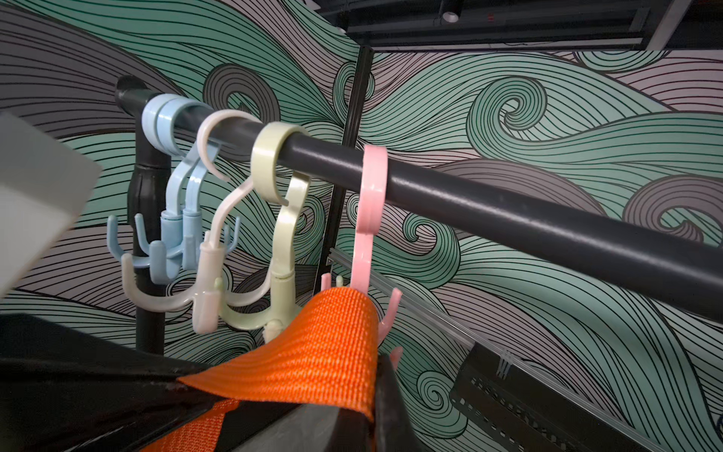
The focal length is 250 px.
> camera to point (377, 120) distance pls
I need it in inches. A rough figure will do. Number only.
28
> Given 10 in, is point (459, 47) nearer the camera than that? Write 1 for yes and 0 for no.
0
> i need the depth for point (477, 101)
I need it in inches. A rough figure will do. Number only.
22
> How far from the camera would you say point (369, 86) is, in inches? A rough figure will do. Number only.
28
